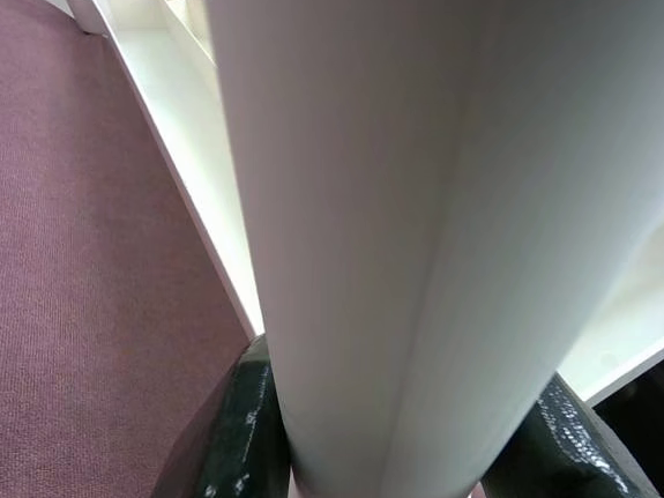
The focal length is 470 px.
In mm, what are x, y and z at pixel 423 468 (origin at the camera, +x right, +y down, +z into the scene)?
(12, 29, 62)

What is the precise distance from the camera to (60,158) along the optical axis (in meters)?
0.276

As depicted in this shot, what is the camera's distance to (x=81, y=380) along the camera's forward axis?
0.597 ft

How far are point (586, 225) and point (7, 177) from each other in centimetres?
29.8

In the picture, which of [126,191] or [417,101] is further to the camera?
[126,191]

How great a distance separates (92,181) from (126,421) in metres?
0.150

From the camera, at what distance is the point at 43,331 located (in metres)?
0.195

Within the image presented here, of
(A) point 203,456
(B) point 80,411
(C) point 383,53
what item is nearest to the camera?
(C) point 383,53

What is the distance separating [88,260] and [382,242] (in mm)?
217

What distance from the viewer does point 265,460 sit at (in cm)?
6.3

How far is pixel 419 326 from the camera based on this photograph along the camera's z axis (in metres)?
0.050

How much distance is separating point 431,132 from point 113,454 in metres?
0.171

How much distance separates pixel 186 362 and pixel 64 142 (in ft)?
0.596

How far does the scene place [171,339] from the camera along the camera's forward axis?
0.199m

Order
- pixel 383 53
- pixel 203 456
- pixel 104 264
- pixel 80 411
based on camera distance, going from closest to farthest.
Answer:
pixel 383 53 < pixel 203 456 < pixel 80 411 < pixel 104 264

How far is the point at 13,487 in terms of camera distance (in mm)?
153

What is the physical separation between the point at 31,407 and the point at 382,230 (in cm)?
18.2

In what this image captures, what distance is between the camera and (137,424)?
0.563 ft

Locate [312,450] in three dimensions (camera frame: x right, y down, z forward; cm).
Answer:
(-0.3, 2.9, 6.7)

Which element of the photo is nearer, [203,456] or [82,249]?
[203,456]

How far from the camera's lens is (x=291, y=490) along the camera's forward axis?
0.081 m

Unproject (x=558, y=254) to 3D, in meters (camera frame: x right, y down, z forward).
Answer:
(0.021, 0.001, 0.043)
